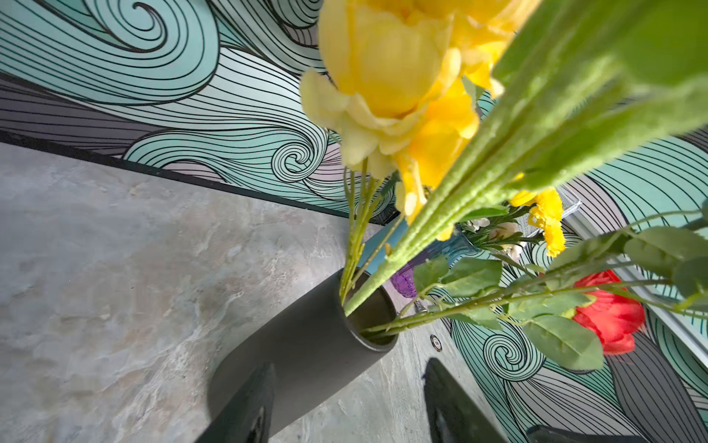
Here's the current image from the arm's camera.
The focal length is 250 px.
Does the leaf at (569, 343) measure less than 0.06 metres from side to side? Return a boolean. true
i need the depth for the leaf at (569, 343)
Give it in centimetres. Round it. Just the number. 19
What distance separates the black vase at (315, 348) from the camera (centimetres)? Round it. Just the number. 19
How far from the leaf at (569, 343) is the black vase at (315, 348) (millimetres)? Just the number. 194
